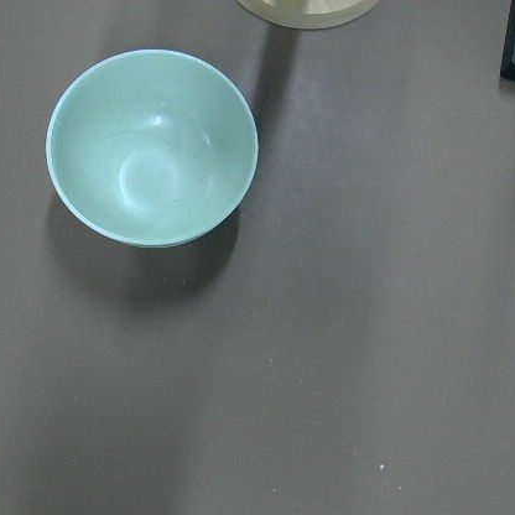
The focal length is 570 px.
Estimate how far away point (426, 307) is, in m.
0.403
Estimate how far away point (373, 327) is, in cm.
39.9
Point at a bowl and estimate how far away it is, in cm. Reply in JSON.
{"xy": [151, 136], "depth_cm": 41.9}
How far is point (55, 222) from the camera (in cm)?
41.1
